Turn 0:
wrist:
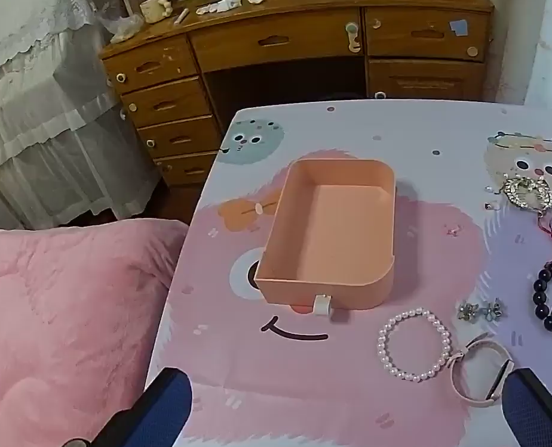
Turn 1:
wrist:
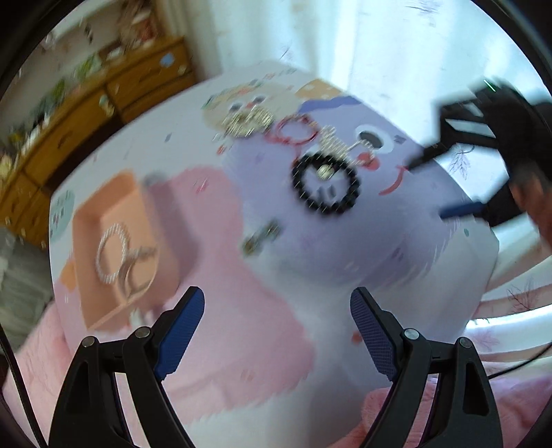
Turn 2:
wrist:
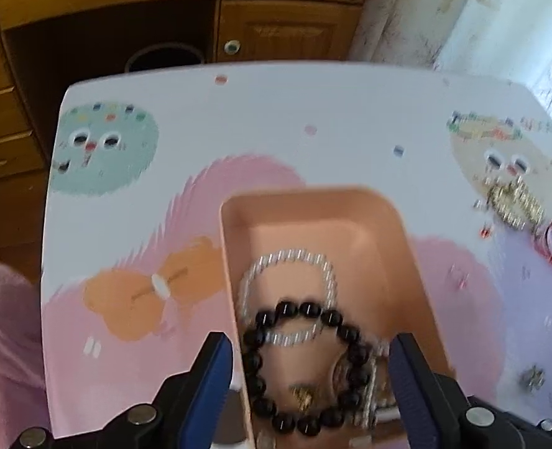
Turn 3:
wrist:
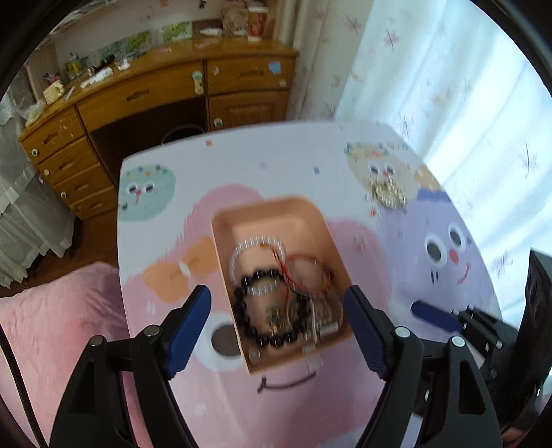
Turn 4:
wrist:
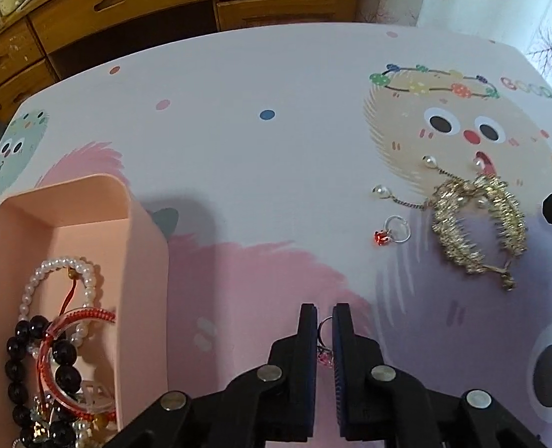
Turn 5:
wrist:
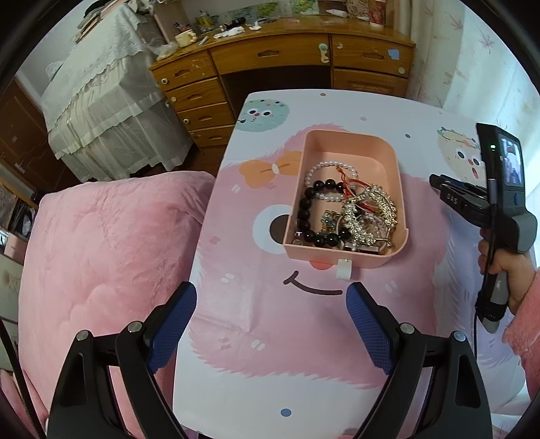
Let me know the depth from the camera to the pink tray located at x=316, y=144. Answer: It's 285 millimetres away.
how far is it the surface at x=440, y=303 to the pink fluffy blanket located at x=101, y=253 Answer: roughly 791 millimetres
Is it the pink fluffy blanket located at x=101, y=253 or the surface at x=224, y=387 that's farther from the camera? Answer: The pink fluffy blanket located at x=101, y=253 is the more distant one.
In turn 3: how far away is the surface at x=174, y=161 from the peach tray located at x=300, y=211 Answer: Estimated: 230 millimetres.
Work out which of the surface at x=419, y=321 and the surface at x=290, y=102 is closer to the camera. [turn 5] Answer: Going with the surface at x=419, y=321.
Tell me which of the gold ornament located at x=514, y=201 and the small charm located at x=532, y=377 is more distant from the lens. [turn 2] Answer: That would be the gold ornament.
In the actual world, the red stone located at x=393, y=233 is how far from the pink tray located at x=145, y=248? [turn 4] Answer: My estimate is 129 millimetres.
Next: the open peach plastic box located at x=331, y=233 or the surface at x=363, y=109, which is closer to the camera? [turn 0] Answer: The open peach plastic box located at x=331, y=233 sits closer.
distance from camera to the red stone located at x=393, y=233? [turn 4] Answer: Looks like 162 millimetres.
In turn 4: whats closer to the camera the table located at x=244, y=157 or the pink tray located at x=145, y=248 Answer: The pink tray, I think.
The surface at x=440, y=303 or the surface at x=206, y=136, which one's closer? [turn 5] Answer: Going with the surface at x=440, y=303.
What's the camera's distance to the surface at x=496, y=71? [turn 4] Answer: About 235 millimetres from the camera.
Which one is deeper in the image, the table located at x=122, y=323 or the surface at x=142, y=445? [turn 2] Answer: The more distant is the table located at x=122, y=323.
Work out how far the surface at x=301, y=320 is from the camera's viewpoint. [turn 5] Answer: 219 millimetres or so.
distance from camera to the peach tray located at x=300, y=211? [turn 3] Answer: The camera is 275 millimetres from the peach tray located at x=300, y=211.
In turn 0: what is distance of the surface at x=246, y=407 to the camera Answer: The camera is 322 millimetres from the surface at x=246, y=407.
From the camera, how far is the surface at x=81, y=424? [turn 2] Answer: Somewhere near 205 millimetres.
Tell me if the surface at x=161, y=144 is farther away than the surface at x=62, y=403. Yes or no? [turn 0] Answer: yes
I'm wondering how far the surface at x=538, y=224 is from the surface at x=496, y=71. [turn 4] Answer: The distance is about 192 millimetres.
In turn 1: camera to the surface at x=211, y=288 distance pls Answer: 213 millimetres, roughly.
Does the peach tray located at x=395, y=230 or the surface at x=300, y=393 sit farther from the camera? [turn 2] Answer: The peach tray located at x=395, y=230, I'd say.
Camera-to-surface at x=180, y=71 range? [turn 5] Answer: The depth is 694 millimetres.
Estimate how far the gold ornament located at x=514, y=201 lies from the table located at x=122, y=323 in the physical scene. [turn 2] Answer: Roughly 391 millimetres.
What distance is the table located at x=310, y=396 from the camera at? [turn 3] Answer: That's 189 millimetres.
